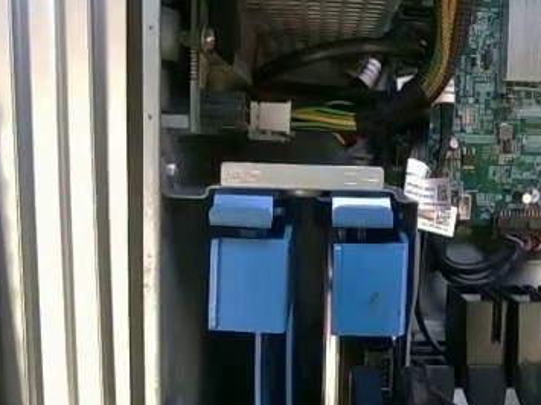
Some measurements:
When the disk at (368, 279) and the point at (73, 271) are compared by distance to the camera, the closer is the disk at (368, 279).
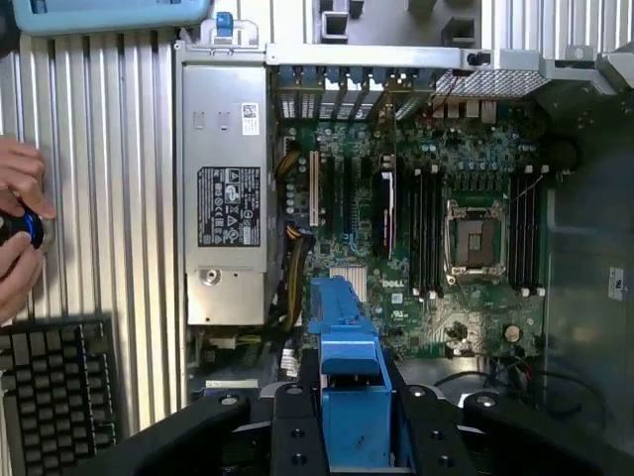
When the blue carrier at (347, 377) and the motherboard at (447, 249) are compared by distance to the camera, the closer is the blue carrier.
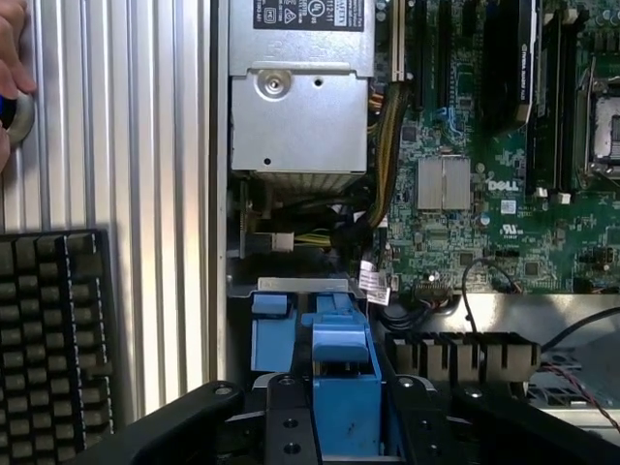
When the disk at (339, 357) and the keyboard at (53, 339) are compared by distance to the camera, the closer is the disk.
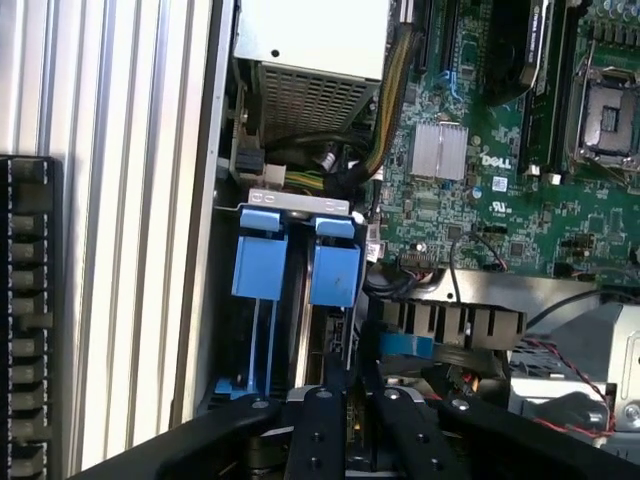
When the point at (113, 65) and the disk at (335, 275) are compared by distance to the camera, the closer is the disk at (335, 275).
